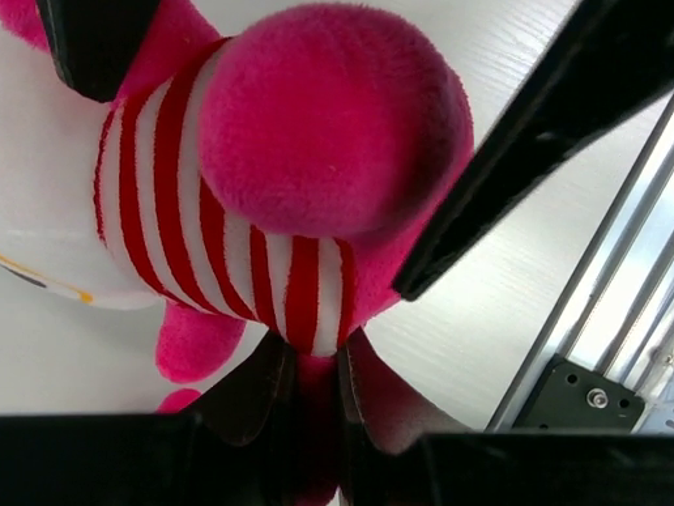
<question>Depth comparison between the surface at x=30, y=351 and the surface at x=71, y=141: which is farther?</question>
<answer>The surface at x=30, y=351 is the more distant one.</answer>
<question>Depth comparison between the surface at x=429, y=103 and the surface at x=387, y=351: which is farther?</question>
<answer>The surface at x=387, y=351 is the more distant one.</answer>
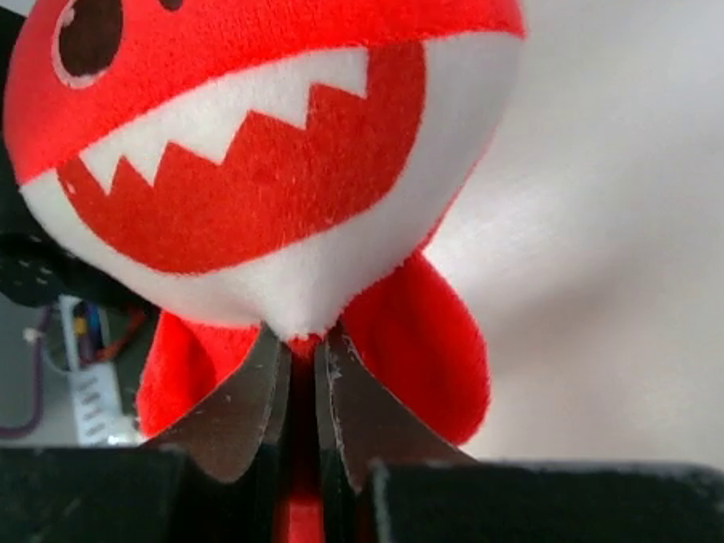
<question>Depth comparison between the surface at x=335, y=394 and the surface at x=593, y=458: which is farther?</question>
<answer>The surface at x=593, y=458 is the more distant one.</answer>
<question>Depth comparison between the surface at x=257, y=261 and the surface at x=567, y=434: which is farther?</question>
<answer>The surface at x=567, y=434 is the more distant one.</answer>
